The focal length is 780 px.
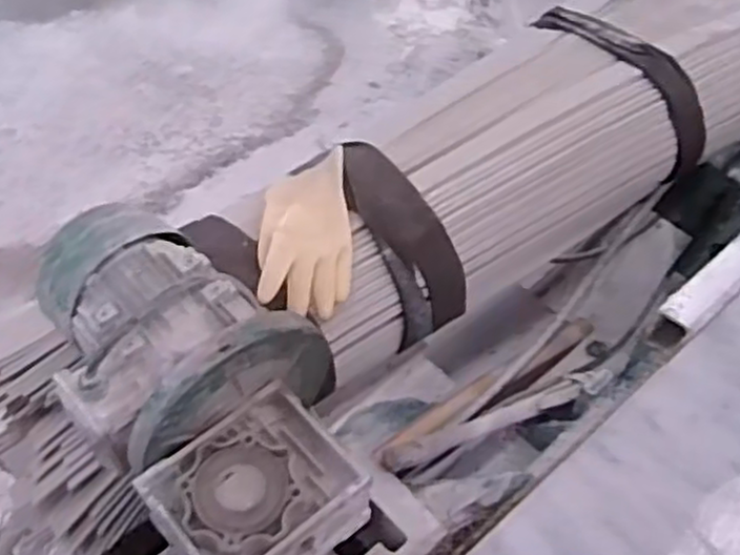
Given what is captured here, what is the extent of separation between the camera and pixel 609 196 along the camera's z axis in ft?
3.43

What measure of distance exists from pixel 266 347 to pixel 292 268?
0.27 meters

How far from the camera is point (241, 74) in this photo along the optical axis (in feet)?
7.33

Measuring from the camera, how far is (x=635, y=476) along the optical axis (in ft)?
2.15

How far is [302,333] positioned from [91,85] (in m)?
1.76

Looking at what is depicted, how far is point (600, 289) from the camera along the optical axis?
183.2 cm

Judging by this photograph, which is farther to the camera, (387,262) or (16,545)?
(16,545)

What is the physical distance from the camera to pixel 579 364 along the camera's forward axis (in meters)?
1.17

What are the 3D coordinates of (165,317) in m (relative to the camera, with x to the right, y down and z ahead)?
(-0.175, 0.035, 0.663)

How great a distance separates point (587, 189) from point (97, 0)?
1876 millimetres

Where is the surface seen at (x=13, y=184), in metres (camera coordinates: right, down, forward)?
(-0.886, -0.228, 1.941)

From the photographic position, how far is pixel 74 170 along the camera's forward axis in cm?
196.1

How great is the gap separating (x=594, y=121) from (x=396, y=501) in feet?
1.80

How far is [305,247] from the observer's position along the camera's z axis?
90.0 centimetres

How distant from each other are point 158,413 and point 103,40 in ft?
6.42

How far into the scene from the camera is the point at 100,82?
218.2cm

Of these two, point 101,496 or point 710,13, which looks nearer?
point 101,496

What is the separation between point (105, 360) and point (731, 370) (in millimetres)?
561

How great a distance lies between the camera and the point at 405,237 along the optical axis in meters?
0.92

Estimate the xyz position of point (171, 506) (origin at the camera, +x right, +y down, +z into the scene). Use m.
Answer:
(-0.153, 0.176, 0.589)

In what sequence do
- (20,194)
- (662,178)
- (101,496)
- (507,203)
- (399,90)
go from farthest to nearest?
(399,90) > (20,194) > (662,178) > (507,203) > (101,496)

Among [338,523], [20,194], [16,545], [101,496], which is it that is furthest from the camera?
[20,194]

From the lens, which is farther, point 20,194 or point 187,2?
point 187,2
